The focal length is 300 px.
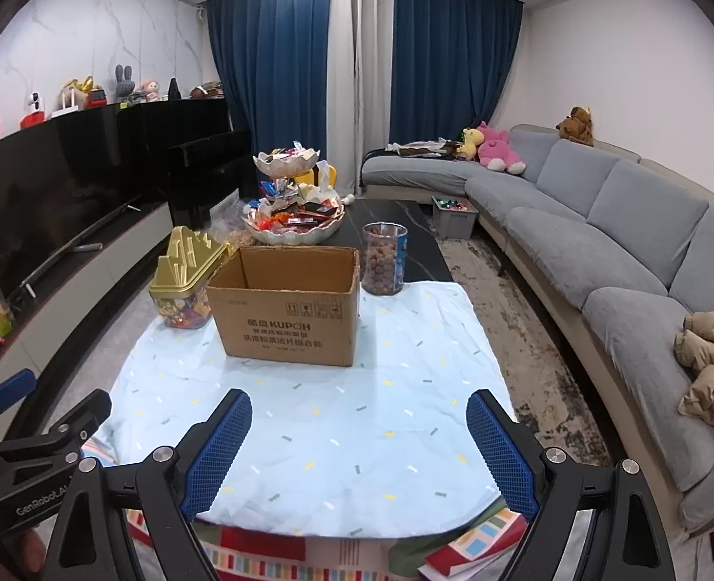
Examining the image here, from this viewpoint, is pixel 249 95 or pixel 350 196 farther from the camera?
pixel 249 95

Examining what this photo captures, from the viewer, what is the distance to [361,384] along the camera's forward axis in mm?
465

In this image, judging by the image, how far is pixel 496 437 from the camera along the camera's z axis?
8.3cm

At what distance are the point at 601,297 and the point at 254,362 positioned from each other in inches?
38.78

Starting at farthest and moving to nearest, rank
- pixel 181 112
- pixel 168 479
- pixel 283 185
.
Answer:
pixel 181 112 → pixel 283 185 → pixel 168 479

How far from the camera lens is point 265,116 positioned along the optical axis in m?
2.409

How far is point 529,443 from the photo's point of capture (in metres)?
0.073

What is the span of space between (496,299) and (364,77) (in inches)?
90.02

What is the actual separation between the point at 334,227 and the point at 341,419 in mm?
519

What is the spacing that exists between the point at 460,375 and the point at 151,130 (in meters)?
2.228

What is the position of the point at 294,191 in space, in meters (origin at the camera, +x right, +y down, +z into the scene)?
(-0.254, -0.401, 1.159)

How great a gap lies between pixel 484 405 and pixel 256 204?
1.078 metres

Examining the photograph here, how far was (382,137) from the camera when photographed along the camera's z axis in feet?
8.594

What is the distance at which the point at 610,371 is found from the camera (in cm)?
64.3

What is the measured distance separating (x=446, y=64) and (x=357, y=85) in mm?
861

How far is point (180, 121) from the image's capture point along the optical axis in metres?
1.785

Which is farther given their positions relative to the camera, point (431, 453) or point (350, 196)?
point (350, 196)

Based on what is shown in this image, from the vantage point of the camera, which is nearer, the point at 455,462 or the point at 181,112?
the point at 455,462

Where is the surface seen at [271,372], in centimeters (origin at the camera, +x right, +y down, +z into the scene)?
(-14.5, 13.8, 48.3)

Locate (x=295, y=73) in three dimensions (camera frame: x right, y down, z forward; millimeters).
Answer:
(-553, -1983, 2177)

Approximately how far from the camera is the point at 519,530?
220 millimetres

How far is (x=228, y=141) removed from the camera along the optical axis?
6.962 feet

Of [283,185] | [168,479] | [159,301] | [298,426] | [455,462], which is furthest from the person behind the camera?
[283,185]
